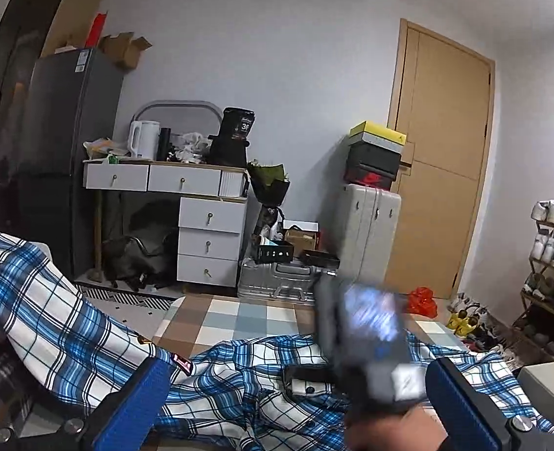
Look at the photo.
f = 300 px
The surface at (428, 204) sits 1.87 metres from the camera.
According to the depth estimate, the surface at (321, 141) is 1.76 metres from the camera.
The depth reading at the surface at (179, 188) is 1.23 metres.
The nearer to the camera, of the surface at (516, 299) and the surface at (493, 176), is the surface at (516, 299).
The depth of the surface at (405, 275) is 1.96 metres.
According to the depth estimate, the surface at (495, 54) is 1.62 metres from the camera.
